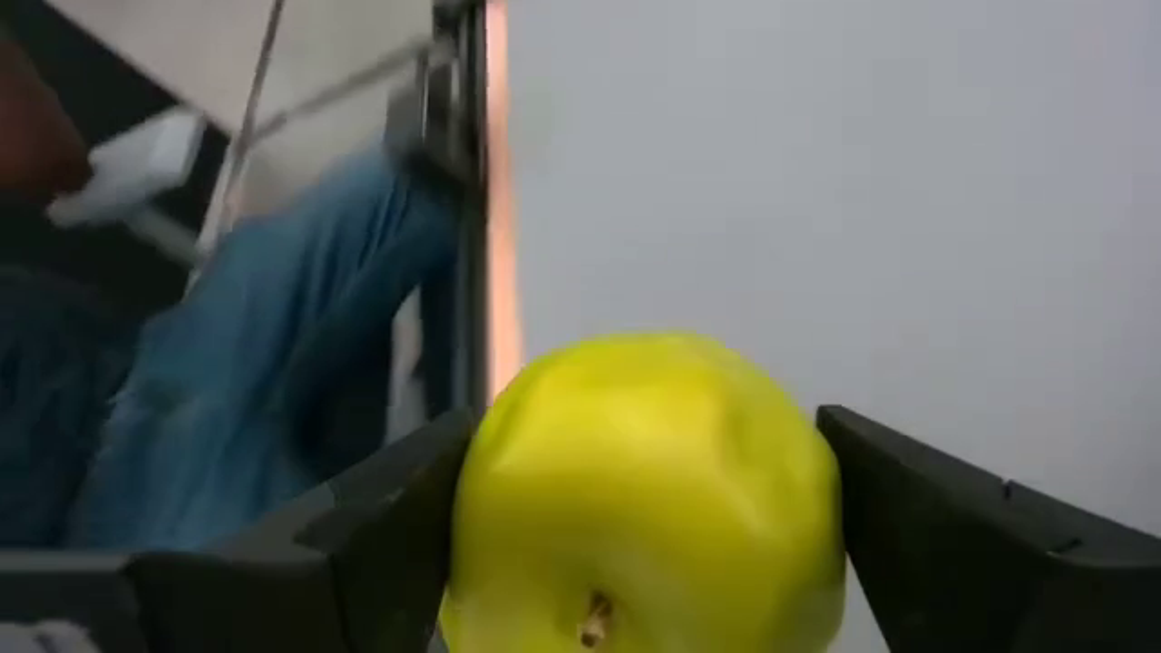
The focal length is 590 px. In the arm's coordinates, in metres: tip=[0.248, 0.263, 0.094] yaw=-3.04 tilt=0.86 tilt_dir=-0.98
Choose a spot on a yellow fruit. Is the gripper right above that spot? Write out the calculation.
Yellow fruit: at (646, 479)
Spot straight below the gripper: (639, 428)
Error right in the picture ≈ 0.012 m
Error up in the picture ≈ -0.012 m
Picture right, in the arm's axes = (cos(yaw), sin(yaw)) = (cos(-3.04), sin(-3.04)) = (-0.995, -0.101)
Picture up, in the arm's axes = (-sin(yaw), cos(yaw)) = (0.101, -0.995)
Move = error right · picture right + error up · picture up = 0.012 · (-0.995, -0.101) + (-0.012) · (0.101, -0.995) = (-0.013, 0.011) m
New position = tip + move = (0.248, 0.263) + (-0.013, 0.011) = (0.235, 0.274) m
Length of the move = √((-0.013)² + 0.011²) = 0.017 m
Lined up (within 0.02 m)? 0.017 < 0.02, so yes
